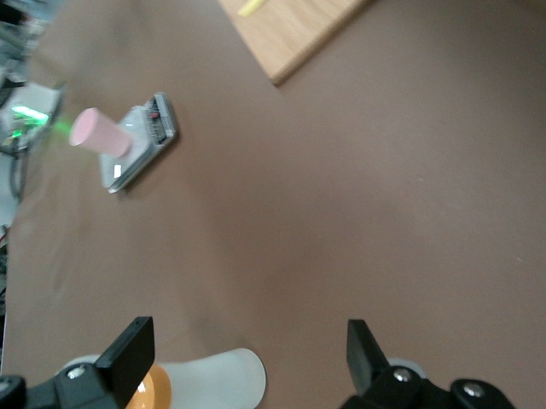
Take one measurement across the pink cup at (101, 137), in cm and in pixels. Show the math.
Actual size ≈ 7.0 cm
Edges: (97, 152), (107, 116)
Size in pixels = √((107 − 97)² + (152 − 116)²) = 37 px
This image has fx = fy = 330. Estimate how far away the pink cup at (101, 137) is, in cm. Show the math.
Depth = focal length × actual size / size in pixels = 330 × 7.0 / 37 = 62.4 cm
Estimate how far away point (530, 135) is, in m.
0.314
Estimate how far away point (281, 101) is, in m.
0.514
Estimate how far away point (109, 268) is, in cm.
63.5
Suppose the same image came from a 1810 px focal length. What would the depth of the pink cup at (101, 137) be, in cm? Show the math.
Depth = focal length × actual size / size in pixels = 1810 × 7.0 / 37 = 342.4 cm
